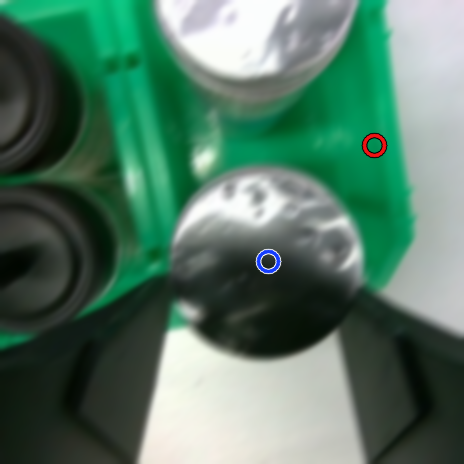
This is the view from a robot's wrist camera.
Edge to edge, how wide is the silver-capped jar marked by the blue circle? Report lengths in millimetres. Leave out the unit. 55
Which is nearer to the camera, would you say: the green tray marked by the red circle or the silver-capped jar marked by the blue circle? silver-capped jar
